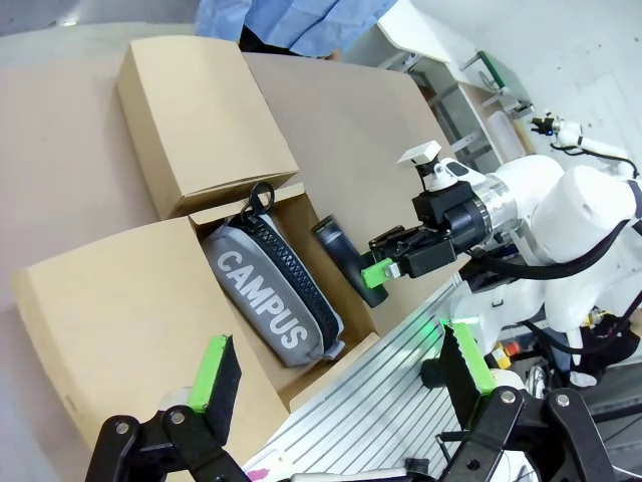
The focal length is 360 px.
### Estimate the distance between the camera and the stapler at pixel (345, 258). (Unit: centimeters)
41.9 centimeters.

### Tell me by how much point (132, 193) is farther from the camera than point (94, 332). (Unit: centimeters)
16.6 centimeters.

### What's the z-distance of the box at pixel (110, 302) from the camera? (Unit: centimeters)
27.6 centimeters.

### Given point (67, 437) and point (143, 65), return the one closer to the camera.
Point (67, 437).

### If I drew a straight line from the box at pixel (110, 302) to the stapler at pixel (345, 258), how long would it be? (Unit: centimeters)
25.6 centimeters.

### How far back from the lens is point (98, 39)? (Unit: centimeters)
126.4 centimeters.

### Tell me the distance from the viewpoint to point (333, 365). (Unit: centimeters)
44.3 centimeters.

